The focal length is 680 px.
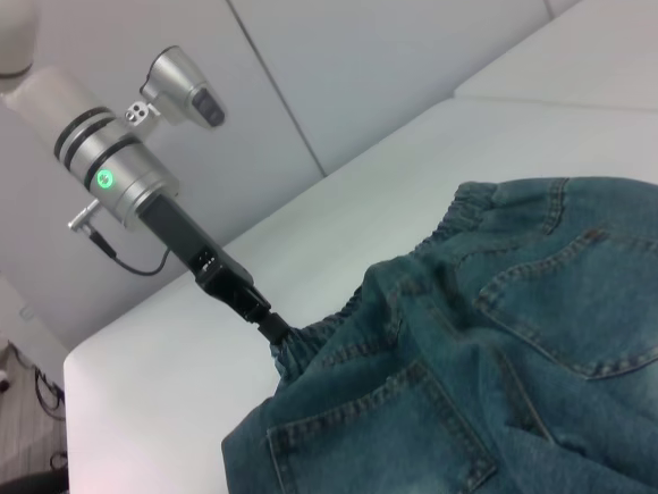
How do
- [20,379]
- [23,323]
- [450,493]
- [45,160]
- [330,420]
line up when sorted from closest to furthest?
[450,493] < [330,420] < [45,160] < [23,323] < [20,379]

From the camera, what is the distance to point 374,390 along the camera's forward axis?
0.457m

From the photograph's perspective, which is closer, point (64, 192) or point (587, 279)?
point (587, 279)

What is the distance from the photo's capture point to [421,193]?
0.691 m

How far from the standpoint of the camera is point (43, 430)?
2456 millimetres

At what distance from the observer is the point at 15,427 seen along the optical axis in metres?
2.606

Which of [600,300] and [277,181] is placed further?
[277,181]

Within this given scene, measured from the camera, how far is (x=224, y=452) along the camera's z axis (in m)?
0.474

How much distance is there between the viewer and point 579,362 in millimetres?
385

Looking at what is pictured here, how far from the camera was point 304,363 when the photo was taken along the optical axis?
52.3cm

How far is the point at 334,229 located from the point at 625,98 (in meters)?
0.305

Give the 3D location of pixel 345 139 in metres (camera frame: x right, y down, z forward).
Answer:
(0.021, -0.136, 0.865)

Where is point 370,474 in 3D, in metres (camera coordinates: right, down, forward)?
(0.024, 0.132, 0.399)

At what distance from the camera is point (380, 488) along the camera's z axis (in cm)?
38.6

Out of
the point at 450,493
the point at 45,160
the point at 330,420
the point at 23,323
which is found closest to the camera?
the point at 450,493

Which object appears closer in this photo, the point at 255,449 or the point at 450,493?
the point at 450,493

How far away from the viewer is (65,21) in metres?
0.706

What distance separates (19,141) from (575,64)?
60.5cm

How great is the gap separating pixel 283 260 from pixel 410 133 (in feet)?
0.824

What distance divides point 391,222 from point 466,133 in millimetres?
164

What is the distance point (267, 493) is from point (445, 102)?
60.4 cm

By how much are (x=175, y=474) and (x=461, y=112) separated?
535 mm

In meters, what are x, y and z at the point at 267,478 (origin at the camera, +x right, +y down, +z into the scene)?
(-0.039, 0.147, 0.436)
